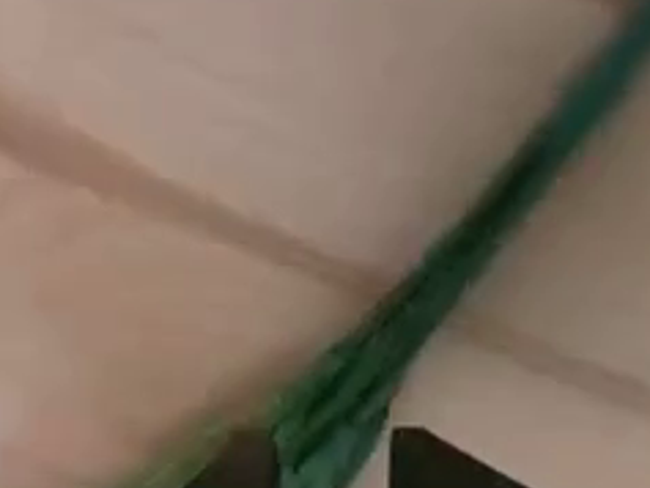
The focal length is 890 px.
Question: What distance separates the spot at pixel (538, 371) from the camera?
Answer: Approx. 12.2 cm

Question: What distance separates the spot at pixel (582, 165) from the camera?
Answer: Approx. 10.9 cm

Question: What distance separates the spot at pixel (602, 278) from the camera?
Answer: Approx. 11.4 cm

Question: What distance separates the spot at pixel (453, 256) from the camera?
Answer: Approx. 11.9 cm

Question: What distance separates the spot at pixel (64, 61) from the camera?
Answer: Approx. 12.9 cm

